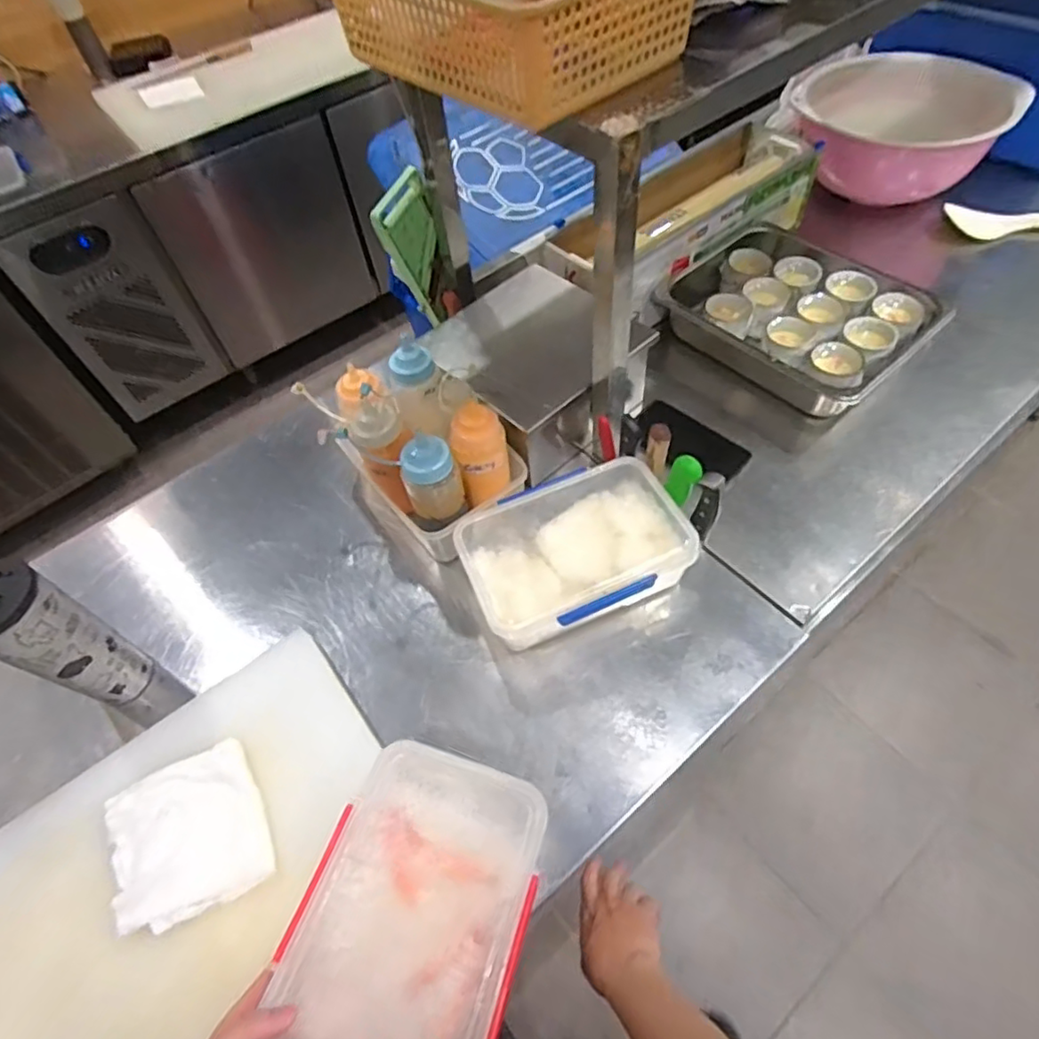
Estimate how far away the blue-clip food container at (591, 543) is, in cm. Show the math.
Opposite edges: (475, 597), (682, 510)
Real size ≈ 27.4 cm
Apparent size = √((682 − 475)² + (597 − 510)²) = 225 px
Focal length ≈ 620 px
Depth = focal length × real size ÷ apparent size = 620 × 27.4 ÷ 225 = 75.5 cm
